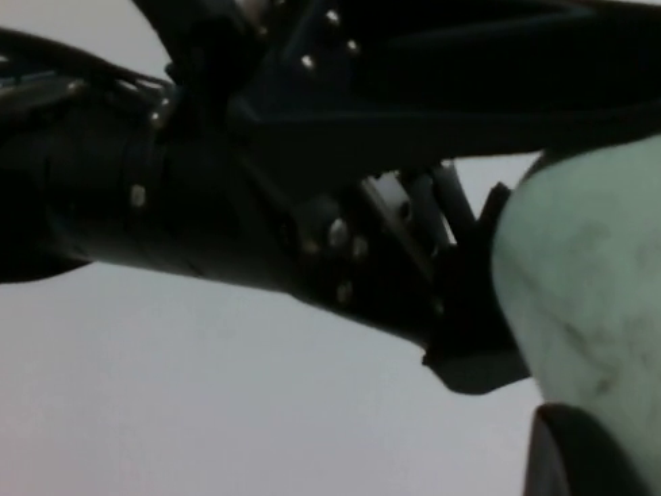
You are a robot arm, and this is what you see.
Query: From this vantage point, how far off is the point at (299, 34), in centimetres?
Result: 15.8 centimetres
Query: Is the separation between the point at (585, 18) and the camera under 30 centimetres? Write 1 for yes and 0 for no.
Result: 1
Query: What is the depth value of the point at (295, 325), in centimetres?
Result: 68.3 centimetres
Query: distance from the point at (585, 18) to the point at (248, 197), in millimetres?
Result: 84 millimetres
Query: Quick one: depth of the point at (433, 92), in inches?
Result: 5.7 inches
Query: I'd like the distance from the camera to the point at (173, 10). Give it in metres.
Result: 0.167 metres
